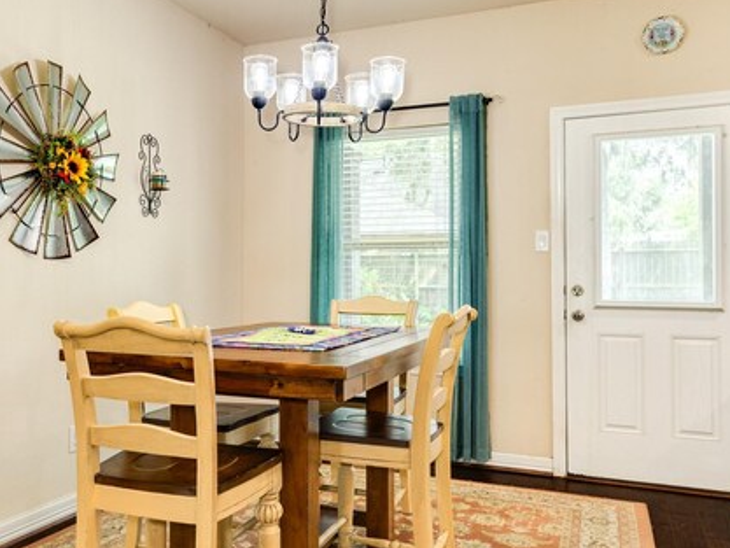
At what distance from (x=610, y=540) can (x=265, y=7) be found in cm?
328

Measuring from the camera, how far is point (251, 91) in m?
2.53

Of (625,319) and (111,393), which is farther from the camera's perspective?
(625,319)

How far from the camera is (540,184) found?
3.84 m

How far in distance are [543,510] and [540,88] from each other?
89.3 inches

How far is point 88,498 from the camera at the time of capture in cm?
173

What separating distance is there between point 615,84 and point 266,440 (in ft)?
8.73

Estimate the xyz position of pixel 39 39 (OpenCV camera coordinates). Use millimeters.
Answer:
(-1435, -1033, 2893)

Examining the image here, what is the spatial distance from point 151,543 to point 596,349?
259cm

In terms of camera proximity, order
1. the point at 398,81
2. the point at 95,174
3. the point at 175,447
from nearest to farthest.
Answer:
the point at 175,447 → the point at 398,81 → the point at 95,174

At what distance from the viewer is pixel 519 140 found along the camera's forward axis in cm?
389

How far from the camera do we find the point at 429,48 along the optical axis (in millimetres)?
4072

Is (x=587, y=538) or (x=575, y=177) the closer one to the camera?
(x=587, y=538)

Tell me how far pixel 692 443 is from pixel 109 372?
297 centimetres

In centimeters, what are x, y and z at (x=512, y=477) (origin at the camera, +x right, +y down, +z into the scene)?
(81, 112, 373)

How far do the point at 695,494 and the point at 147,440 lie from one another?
296 centimetres

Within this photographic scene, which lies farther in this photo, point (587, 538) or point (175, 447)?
point (587, 538)

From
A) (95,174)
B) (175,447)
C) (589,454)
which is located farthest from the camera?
(589,454)

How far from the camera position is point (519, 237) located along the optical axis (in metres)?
3.89

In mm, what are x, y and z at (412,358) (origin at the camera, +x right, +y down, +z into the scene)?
(163, 294, 2345)

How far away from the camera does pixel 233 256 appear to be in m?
4.42

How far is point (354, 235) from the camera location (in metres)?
4.27

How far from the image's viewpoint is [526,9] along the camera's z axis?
3889 mm
